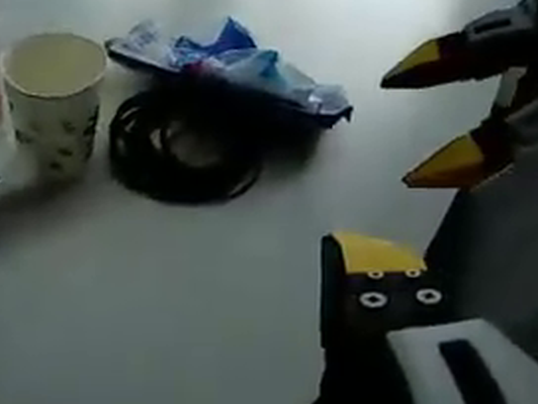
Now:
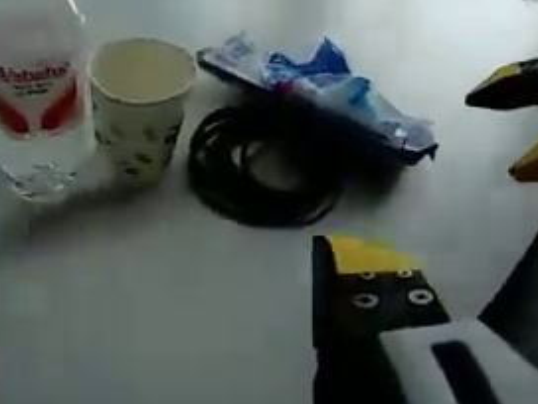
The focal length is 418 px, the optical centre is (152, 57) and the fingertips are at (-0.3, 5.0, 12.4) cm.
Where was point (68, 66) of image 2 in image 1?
out of view
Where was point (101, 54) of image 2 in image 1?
[14, 51]
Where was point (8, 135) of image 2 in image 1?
out of view
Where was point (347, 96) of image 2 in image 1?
[256, 69]
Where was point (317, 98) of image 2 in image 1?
[227, 74]
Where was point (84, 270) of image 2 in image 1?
[22, 271]
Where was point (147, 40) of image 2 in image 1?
[56, 34]
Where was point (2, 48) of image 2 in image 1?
out of view
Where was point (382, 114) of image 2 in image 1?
[293, 82]
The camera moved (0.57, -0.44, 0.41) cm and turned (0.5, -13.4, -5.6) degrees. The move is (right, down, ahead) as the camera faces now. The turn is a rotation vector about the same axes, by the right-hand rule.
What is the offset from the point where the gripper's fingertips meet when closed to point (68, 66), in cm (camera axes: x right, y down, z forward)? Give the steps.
In image 1: out of view, so can't triangulate
Depth by eye ≈ 20.9 cm
Right of the camera = (x - centre x) · depth / focal length = (68 - 152) · 20.9 / 418 = -4.2 cm
Down from the camera = (y - centre y) · depth / focal length = (66 - 57) · 20.9 / 418 = 0.5 cm
Offset = (right, down, depth) - fingertips = (-4.2, 0.5, 20.9) - (-0.3, 5.0, 12.4) = (-3.9, -4.5, 8.5) cm
Between the fingers? no
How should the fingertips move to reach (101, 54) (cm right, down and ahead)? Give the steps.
In image 1: (14, 51)
Lens distortion: too large to triangulate
Depth by eye ≈ 26.8 cm
Right of the camera = (x - centre x) · depth / focal length = (101 - 152) · 26.8 / 418 = -3.3 cm
Down from the camera = (y - centre y) · depth / focal length = (54 - 57) · 26.8 / 418 = -0.2 cm
Offset = (right, down, depth) - fingertips = (-3.3, -0.2, 26.8) - (-0.3, 5.0, 12.4) = (-3.0, -5.2, 14.4) cm
Between the fingers? no
